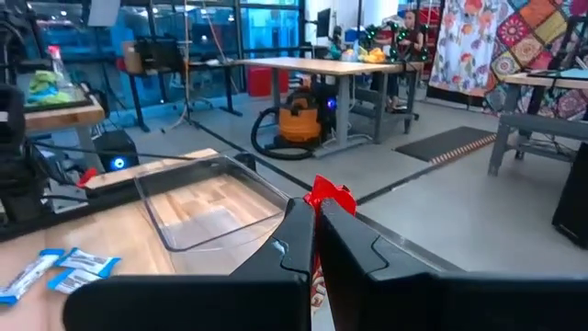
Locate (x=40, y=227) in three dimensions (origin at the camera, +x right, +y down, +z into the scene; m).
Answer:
(-0.426, 0.108, 0.502)

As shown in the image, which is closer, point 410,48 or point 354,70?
point 354,70

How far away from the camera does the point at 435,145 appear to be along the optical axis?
3.415 meters

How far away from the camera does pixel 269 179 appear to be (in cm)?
270.2

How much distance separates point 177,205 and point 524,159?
3503 millimetres

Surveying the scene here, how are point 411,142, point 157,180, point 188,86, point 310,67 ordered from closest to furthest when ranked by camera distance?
point 157,180, point 310,67, point 411,142, point 188,86

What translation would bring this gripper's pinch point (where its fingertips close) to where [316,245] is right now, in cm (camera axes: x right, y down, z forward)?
(-0.3, 0.7, -1.4)

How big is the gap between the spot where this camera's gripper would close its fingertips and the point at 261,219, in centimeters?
42.9

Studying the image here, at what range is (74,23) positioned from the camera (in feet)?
13.635

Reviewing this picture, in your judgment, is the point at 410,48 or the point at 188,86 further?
the point at 188,86

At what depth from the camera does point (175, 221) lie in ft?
1.721

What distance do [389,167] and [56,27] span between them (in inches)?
187.84

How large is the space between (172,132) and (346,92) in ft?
7.714

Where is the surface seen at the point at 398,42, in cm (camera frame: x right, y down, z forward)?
(128.9, -147.6, 362.4)

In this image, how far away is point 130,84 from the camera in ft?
14.700

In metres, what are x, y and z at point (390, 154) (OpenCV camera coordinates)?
(1.047, -0.108, 3.211)

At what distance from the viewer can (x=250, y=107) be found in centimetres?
503.0

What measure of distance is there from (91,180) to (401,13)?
5.008m

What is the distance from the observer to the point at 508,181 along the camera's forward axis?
8.380 ft

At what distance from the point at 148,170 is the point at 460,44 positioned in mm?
5424

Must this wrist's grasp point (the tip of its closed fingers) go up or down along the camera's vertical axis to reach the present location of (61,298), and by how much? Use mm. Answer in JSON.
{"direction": "down", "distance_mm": 149}

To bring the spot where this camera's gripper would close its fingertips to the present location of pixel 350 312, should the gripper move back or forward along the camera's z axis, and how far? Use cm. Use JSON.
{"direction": "back", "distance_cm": 4.0}

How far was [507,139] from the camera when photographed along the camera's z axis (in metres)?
2.659

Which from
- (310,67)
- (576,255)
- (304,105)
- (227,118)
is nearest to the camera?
(576,255)

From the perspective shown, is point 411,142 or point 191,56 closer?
point 411,142

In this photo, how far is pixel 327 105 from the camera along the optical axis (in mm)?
3375

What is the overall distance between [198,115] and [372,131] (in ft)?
8.826
